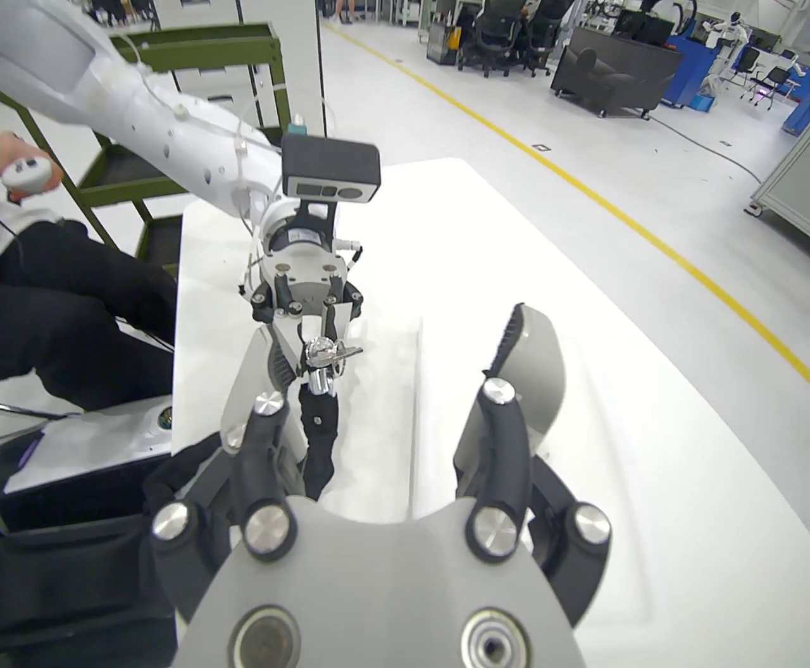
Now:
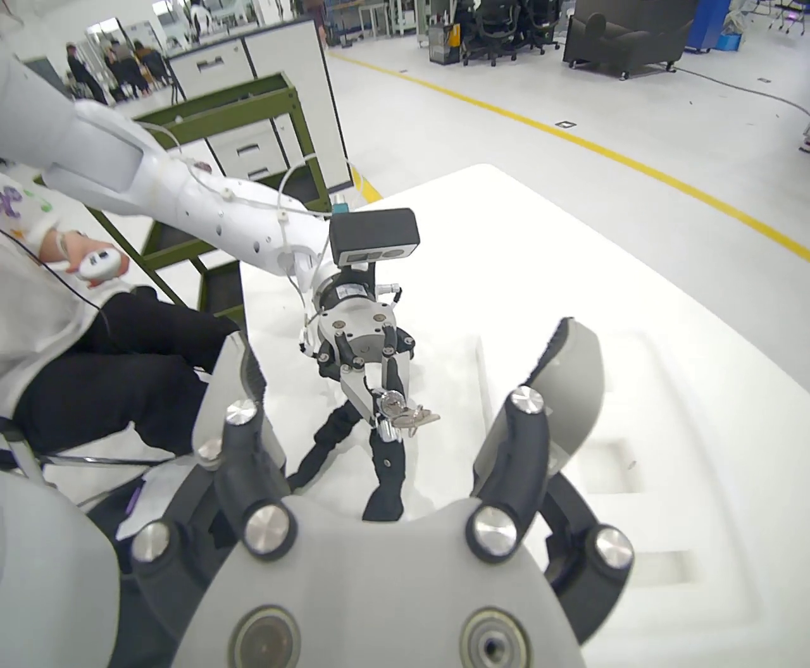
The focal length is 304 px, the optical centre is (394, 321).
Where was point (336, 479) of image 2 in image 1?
hidden
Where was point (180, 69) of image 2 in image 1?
[161, 3]
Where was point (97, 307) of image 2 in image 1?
[14, 234]
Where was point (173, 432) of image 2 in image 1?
[81, 384]
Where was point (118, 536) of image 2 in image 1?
[6, 489]
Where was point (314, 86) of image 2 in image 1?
[302, 50]
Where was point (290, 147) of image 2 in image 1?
[267, 107]
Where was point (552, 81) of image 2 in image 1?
[536, 104]
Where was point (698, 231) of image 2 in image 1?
[641, 267]
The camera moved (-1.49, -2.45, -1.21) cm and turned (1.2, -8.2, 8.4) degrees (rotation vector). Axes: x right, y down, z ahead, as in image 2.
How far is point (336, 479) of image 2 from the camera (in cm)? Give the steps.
Same point in image 1: hidden, so can't triangulate
Depth by eye ~ 33.5 cm
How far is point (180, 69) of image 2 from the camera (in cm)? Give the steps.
Same point in image 1: (161, 3)
Lens distortion: too large to triangulate
Depth by eye ~ 125.8 cm
